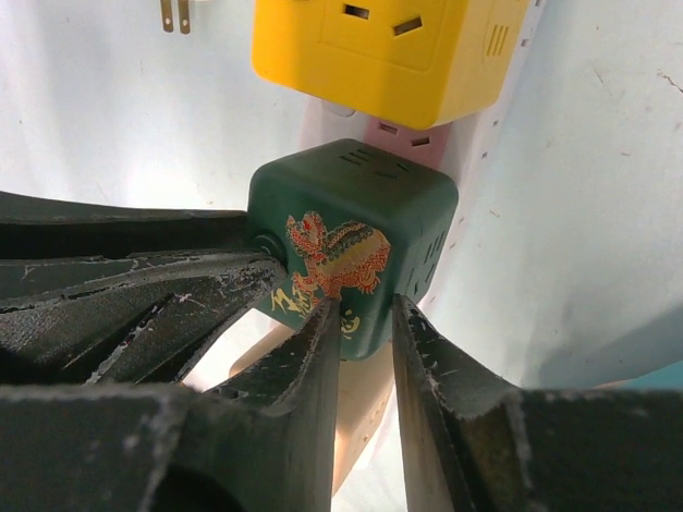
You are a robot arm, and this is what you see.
Query: How far does the arm still need to advance before the fingertips are even with the yellow cube? Round it. Reply in plain English.
Result: About 1 inch, forward only.
